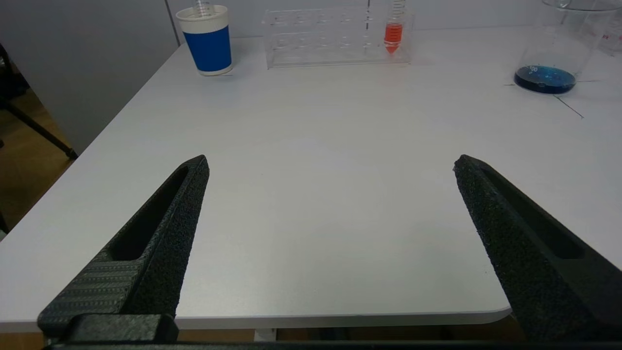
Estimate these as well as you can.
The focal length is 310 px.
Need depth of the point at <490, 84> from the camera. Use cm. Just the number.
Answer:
45.1
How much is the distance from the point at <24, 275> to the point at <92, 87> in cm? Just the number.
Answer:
72.2
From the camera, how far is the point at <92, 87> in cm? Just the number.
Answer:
81.4
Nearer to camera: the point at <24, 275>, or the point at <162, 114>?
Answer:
point at <24, 275>
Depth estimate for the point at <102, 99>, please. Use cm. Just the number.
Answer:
83.9
